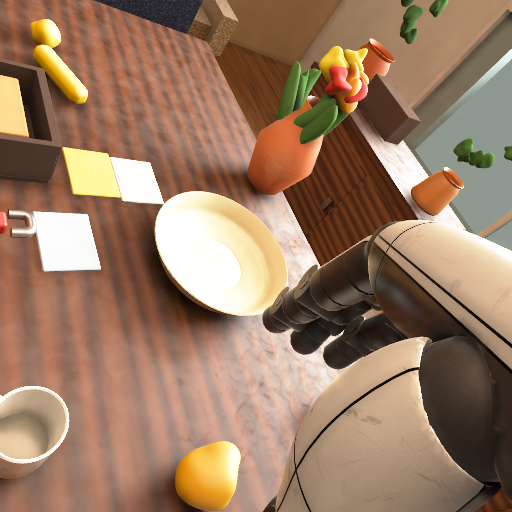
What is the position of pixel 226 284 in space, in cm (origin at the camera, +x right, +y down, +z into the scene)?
(-6.5, 6.2, 94.0)

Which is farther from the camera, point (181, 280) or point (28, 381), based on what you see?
point (181, 280)

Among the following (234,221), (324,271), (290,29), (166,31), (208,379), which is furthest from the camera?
(290,29)

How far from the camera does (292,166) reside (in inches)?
43.71

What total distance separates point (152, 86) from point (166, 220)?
0.532m

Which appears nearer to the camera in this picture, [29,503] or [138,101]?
[29,503]

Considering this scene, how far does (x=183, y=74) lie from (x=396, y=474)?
1.445 meters

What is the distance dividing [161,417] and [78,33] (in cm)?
106.0

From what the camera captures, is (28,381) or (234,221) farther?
(234,221)

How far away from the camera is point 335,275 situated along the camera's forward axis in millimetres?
196

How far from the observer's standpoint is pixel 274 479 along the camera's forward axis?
29.44 inches

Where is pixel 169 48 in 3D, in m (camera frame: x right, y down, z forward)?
(-0.285, -0.685, 1.416)

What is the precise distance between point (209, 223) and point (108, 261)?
0.270 metres

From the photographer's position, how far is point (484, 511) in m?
1.494

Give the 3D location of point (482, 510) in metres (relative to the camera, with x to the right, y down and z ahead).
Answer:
(0.791, 0.889, 1.499)

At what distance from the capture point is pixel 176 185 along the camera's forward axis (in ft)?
3.438

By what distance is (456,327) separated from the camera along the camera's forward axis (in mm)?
102

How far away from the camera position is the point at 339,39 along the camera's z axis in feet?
12.150

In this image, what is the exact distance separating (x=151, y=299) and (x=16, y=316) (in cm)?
23.1

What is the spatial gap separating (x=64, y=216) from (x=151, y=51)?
0.774 meters

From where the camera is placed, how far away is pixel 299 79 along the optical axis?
1086 mm

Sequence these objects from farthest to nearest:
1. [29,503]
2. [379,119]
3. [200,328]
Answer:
[379,119] > [200,328] > [29,503]

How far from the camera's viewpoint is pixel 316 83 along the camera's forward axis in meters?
2.280
